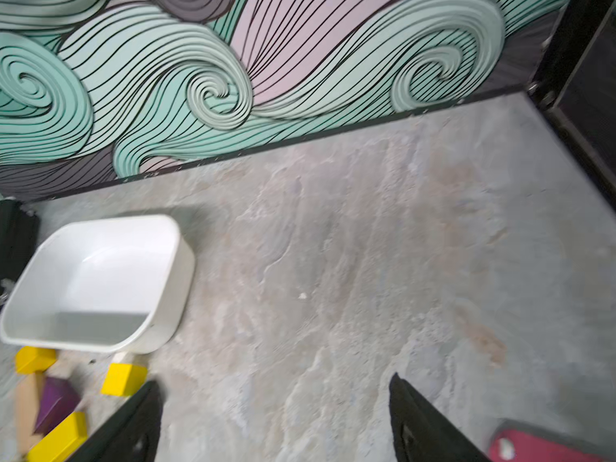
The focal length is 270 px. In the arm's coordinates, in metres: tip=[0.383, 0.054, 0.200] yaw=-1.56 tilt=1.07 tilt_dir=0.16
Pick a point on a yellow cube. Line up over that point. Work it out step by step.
Yellow cube: pixel (47, 455)
Going straight down, the gripper lands at: (327, 419)
Offset right in the picture ≈ -0.301 m
Offset up in the picture ≈ -0.030 m
Picture right, in the arm's axes = (cos(yaw), sin(yaw)) = (cos(-1.56), sin(-1.56)) = (0.011, -1.000)
Picture up, in the arm's axes = (-sin(yaw), cos(yaw)) = (1.000, 0.011)
Move = offset right × picture right + offset up × picture up = -0.301 × (0.011, -1.000) + (-0.030) × (1.000, 0.011) = (-0.033, 0.301) m
Target = tip + move = (0.383, 0.054) + (-0.033, 0.301) = (0.350, 0.355) m
Distance to move = √((-0.033)² + 0.301²) = 0.303 m
Already lined up (within 0.02 m)? 0.303 ≥ 0.02, so no
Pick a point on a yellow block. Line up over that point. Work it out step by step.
Yellow block: pixel (125, 378)
Going straight down, the gripper lands at: (327, 419)
Offset right in the picture ≈ -0.215 m
Offset up in the picture ≈ 0.036 m
Picture right, in the arm's axes = (cos(yaw), sin(yaw)) = (cos(-1.56), sin(-1.56)) = (0.011, -1.000)
Picture up, in the arm's axes = (-sin(yaw), cos(yaw)) = (1.000, 0.011)
Move = offset right × picture right + offset up × picture up = -0.215 × (0.011, -1.000) + 0.036 × (1.000, 0.011) = (0.034, 0.215) m
Target = tip + move = (0.383, 0.054) + (0.034, 0.215) = (0.417, 0.269) m
Distance to move = √(0.034² + 0.215²) = 0.218 m
Already lined up (within 0.02 m)? 0.218 ≥ 0.02, so no
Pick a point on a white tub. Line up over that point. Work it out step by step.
White tub: pixel (98, 295)
Going straight down, the gripper lands at: (327, 419)
Offset right in the picture ≈ -0.315 m
Offset up in the picture ≈ 0.146 m
Picture right, in the arm's axes = (cos(yaw), sin(yaw)) = (cos(-1.56), sin(-1.56)) = (0.011, -1.000)
Picture up, in the arm's axes = (-sin(yaw), cos(yaw)) = (1.000, 0.011)
Move = offset right × picture right + offset up × picture up = -0.315 × (0.011, -1.000) + 0.146 × (1.000, 0.011) = (0.143, 0.317) m
Target = tip + move = (0.383, 0.054) + (0.143, 0.317) = (0.526, 0.371) m
Distance to move = √(0.143² + 0.317²) = 0.348 m
Already lined up (within 0.02 m)? 0.348 ≥ 0.02, so no
